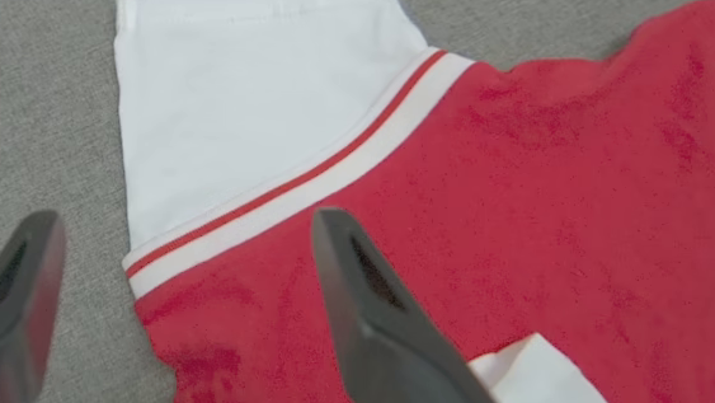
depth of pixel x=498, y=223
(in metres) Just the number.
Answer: 0.239
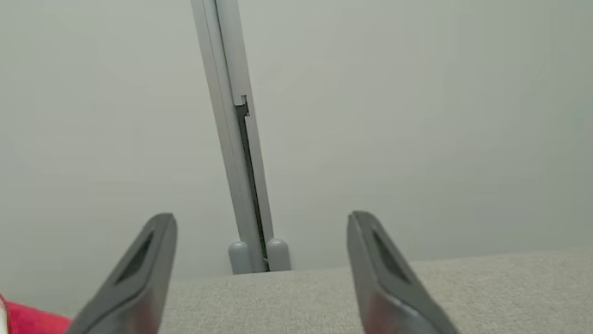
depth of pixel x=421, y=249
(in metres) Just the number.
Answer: 0.737
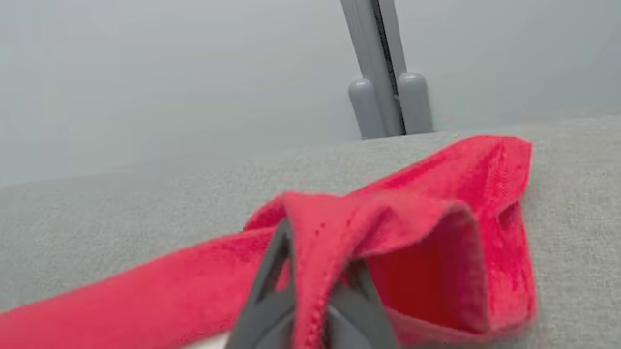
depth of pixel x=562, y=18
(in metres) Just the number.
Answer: 0.549
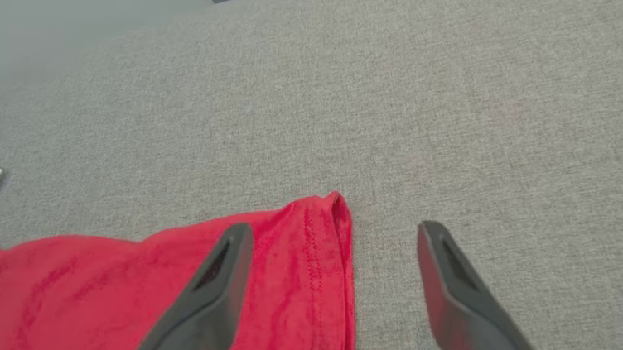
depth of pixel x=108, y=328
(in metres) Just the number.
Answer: 0.209
